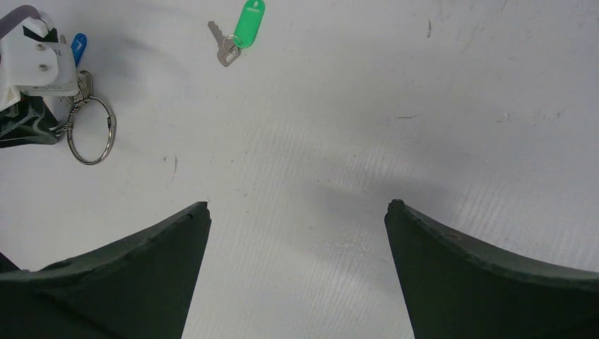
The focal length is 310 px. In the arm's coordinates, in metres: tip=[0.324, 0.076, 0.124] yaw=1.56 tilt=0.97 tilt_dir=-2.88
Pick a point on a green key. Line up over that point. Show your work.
Green key: pixel (250, 18)
Where the gripper would land: (349, 198)
Error right in the image ≈ -0.089 m
Error up in the image ≈ 0.167 m
Image right, in the arm's axes = (cos(yaw), sin(yaw)) = (cos(1.56), sin(1.56)) = (0.011, 1.000)
Image up, in the arm's axes = (-sin(yaw), cos(yaw)) = (-1.000, 0.011)
Move = error right * image right + error up * image up = -0.089 * (0.011, 1.000) + 0.167 * (-1.000, 0.011) = (-0.168, -0.087) m
Goal = tip + move = (0.324, 0.076) + (-0.168, -0.087) = (0.156, -0.011) m
Length of the move = sqrt((-0.168)^2 + (-0.087)^2) = 0.189 m
Lined up before the move (within 0.02 m)? 0.189 >= 0.02, so no
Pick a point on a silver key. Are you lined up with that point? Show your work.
Silver key: pixel (229, 52)
Where the gripper would land: (349, 198)
Error right in the image ≈ -0.115 m
Error up in the image ≈ 0.141 m
Image right, in the arm's axes = (cos(yaw), sin(yaw)) = (cos(1.56), sin(1.56)) = (0.011, 1.000)
Image up, in the arm's axes = (-sin(yaw), cos(yaw)) = (-1.000, 0.011)
Move = error right * image right + error up * image up = -0.115 * (0.011, 1.000) + 0.141 * (-1.000, 0.011) = (-0.142, -0.113) m
Goal = tip + move = (0.324, 0.076) + (-0.142, -0.113) = (0.182, -0.037) m
Length of the move = sqrt((-0.142)^2 + (-0.113)^2) = 0.181 m
Lined up (within 0.02 m)? 0.181 >= 0.02, so no
